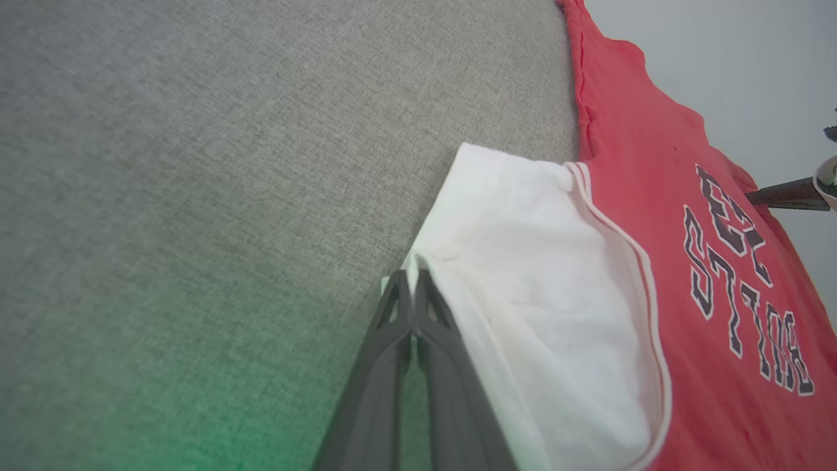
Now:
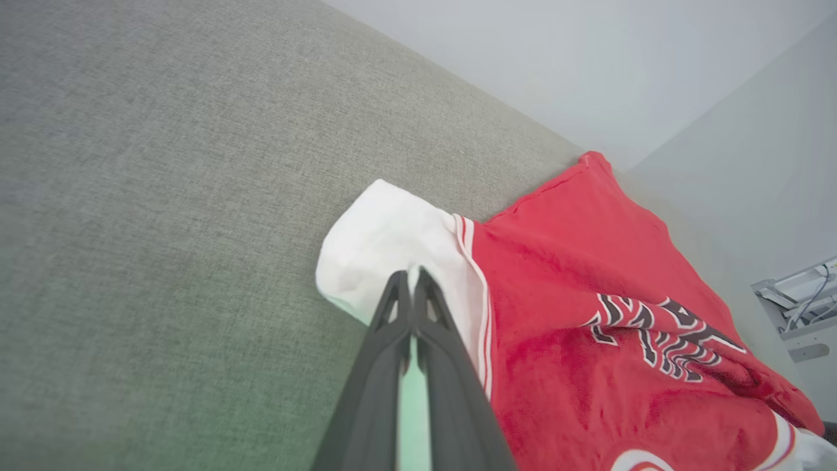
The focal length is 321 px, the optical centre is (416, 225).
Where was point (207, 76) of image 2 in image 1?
out of view
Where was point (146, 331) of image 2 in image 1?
[351, 208]
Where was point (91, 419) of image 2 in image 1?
[288, 283]
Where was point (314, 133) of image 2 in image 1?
[510, 60]
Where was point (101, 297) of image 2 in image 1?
[313, 159]
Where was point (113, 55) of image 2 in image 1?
out of view
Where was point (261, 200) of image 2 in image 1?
[463, 111]
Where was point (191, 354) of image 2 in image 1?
[390, 246]
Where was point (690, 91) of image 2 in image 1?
out of view
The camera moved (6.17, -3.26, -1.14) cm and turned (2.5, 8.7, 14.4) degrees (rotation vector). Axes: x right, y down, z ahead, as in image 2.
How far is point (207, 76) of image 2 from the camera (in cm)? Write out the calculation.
Match in image 1: out of view, so can't triangulate
Depth by eye ≈ 17.7 cm
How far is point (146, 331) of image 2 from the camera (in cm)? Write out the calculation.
Match in image 1: (351, 208)
Lens distortion: too large to triangulate
Depth by eye ≈ 11.4 cm
